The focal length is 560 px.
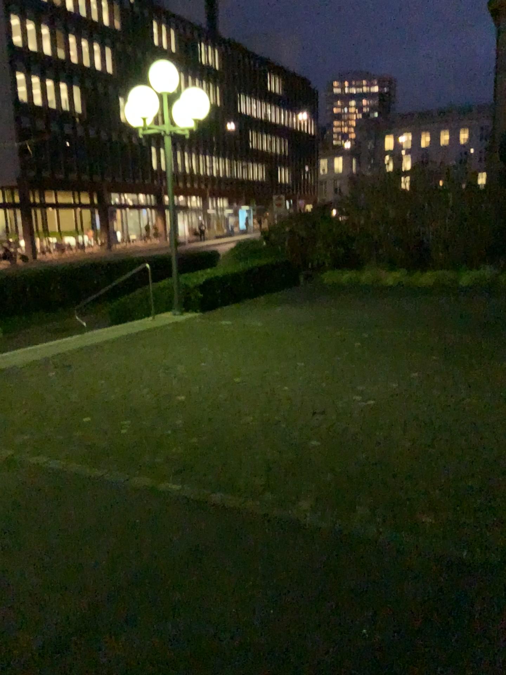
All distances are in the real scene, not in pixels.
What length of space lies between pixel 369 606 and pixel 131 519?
1344 mm

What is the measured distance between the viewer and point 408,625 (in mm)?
2156

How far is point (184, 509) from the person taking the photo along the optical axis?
3.10 metres

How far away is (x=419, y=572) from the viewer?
247cm

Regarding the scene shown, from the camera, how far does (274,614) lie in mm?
2260

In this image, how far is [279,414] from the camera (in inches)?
176

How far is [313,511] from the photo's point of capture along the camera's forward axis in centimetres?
302

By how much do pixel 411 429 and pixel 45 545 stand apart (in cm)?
252

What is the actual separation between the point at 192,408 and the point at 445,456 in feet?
6.72

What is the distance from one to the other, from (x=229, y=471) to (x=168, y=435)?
80cm

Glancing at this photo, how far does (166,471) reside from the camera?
3.56 meters

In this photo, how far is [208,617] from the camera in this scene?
2.26 m

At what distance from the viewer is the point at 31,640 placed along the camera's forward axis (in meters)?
2.17

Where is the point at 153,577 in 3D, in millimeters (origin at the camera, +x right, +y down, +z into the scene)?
(-445, 1112, 2527)

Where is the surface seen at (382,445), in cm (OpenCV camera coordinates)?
(88, 78, 380)

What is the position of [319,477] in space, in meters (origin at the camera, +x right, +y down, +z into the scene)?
(0.40, 0.89, 3.40)

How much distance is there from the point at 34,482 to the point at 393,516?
2.16m
